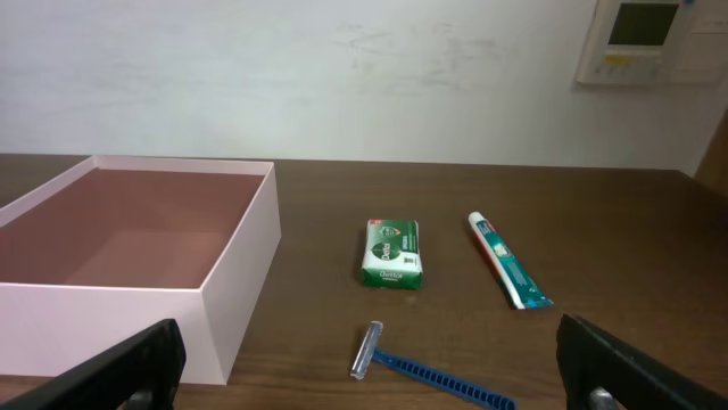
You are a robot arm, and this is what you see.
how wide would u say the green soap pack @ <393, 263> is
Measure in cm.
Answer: 5.2
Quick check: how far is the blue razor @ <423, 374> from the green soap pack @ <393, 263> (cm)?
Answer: 10.4
